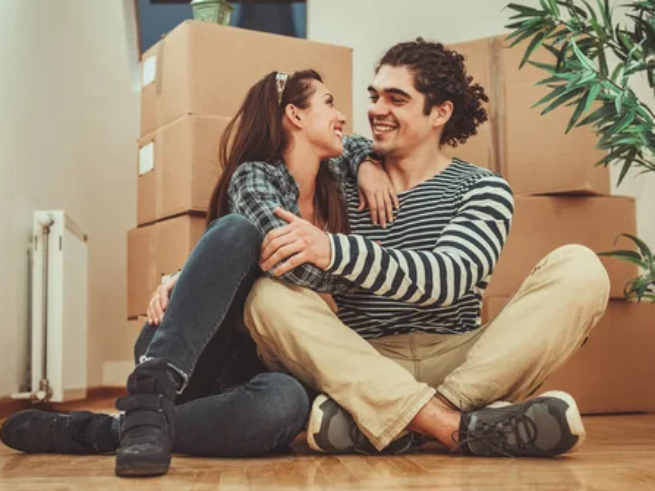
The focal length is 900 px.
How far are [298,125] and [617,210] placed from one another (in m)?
1.13

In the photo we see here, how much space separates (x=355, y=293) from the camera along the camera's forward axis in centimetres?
159

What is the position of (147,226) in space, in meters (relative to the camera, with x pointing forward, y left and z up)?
(2.29, 0.46, 0.05)

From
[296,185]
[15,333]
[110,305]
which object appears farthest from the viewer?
[110,305]

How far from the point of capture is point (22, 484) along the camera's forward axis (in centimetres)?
115

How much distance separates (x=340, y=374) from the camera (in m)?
1.39

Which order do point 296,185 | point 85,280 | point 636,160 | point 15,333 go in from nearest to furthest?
1. point 296,185
2. point 636,160
3. point 15,333
4. point 85,280

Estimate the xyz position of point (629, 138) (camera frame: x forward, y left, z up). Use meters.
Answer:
(1.86, -0.63, 0.22)

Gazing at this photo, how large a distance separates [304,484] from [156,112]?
54.8 inches

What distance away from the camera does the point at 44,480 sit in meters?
1.18

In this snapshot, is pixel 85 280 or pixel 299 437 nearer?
pixel 299 437

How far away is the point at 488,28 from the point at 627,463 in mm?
2230

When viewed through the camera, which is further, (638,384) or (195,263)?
(638,384)

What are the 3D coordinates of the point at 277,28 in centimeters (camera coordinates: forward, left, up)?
(356, 20, 85)

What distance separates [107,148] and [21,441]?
82.9 inches

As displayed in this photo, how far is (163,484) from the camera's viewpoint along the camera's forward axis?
111 cm

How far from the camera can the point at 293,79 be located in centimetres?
173

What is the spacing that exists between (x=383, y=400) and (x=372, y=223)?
40 cm

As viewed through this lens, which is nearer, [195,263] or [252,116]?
[195,263]

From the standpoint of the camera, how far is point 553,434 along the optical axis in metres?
1.31

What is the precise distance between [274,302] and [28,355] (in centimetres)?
135

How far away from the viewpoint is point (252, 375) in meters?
1.54

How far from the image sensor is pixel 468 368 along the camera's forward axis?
1.41m
